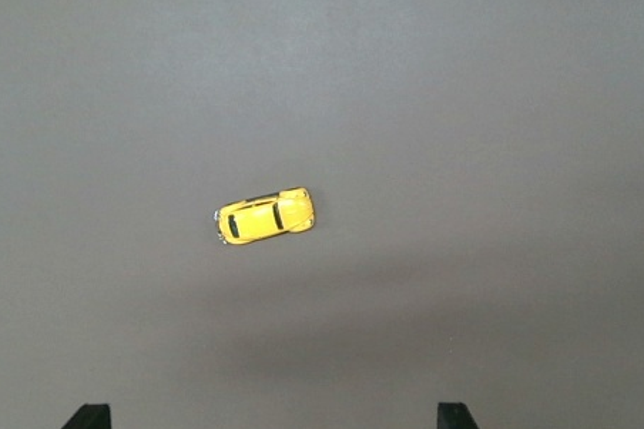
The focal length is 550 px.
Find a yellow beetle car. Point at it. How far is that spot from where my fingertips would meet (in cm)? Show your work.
Where the fingertips would meet: at (276, 411), depth ≈ 16.4 cm
Yellow beetle car: at (264, 217), depth ≈ 59.6 cm
Forward = object depth − fingertip depth = 59.6 − 16.4 = 43.2 cm
Right of the fingertips ≈ -4.0 cm
Down from the fingertips ≈ -4.7 cm
Straight-line distance = √(forward² + right² + down²) = √(43.2² + (-4.0)² + (-4.7)²) = 43.6 cm
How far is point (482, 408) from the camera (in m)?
0.657
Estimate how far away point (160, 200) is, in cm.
62.9
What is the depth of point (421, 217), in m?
0.626
